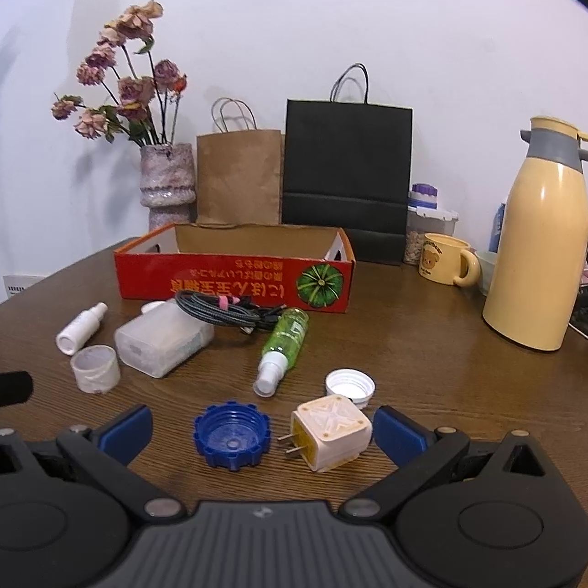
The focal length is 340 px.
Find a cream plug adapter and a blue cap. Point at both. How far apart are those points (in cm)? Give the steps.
Cream plug adapter: at (332, 431), depth ≈ 20.4 cm
Blue cap: at (231, 434), depth ≈ 23.0 cm
Offset in the image plane ≈ 6.7 cm
Depth offset = 23.0 - 20.4 = 2.6 cm
Distance = √(offset in the image plane² + depth offset²) = √(6.7² + 2.6²) = 7.2 cm
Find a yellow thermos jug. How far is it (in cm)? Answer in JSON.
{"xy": [542, 240], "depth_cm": 30.3}
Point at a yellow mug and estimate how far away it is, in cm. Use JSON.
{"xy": [445, 263], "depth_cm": 54.1}
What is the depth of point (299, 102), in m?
0.56
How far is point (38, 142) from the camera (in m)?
0.82
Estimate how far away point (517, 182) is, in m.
0.33
